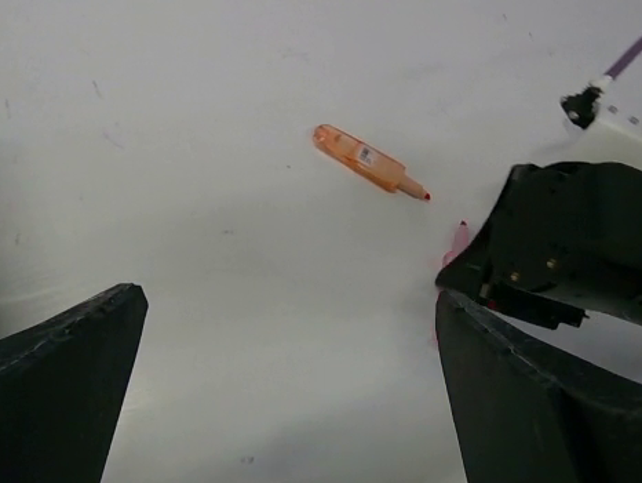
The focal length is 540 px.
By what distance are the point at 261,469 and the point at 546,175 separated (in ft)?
0.835

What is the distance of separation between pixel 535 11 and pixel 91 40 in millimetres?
477

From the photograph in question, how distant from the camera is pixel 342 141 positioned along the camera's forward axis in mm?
456

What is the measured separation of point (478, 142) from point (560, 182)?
0.946ft

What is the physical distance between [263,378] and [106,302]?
0.866 feet

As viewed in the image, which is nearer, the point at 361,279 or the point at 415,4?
the point at 361,279

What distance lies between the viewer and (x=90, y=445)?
11.6 centimetres

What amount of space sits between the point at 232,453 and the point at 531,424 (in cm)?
30.4

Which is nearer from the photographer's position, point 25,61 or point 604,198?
point 604,198

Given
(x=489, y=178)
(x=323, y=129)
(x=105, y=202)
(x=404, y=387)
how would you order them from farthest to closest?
(x=489, y=178) > (x=323, y=129) > (x=404, y=387) > (x=105, y=202)

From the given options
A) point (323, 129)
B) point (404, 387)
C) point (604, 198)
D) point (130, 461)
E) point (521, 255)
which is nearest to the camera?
point (604, 198)

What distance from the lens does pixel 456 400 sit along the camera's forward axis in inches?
5.08

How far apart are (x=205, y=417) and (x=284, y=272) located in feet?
0.386

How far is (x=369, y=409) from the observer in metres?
0.395

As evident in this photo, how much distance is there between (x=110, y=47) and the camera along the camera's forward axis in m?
0.428

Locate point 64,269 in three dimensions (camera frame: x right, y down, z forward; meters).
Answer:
(-0.173, 0.019, 0.359)

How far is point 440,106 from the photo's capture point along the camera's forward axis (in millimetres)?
517

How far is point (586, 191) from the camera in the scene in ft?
0.743

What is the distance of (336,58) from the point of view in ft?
1.633

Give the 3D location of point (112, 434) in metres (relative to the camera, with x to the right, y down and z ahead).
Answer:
(-0.051, 0.047, 0.129)

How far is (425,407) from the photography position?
1.342 feet

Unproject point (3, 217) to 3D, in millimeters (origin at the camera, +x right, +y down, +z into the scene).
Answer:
(-215, -16, 358)

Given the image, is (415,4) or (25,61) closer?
(25,61)
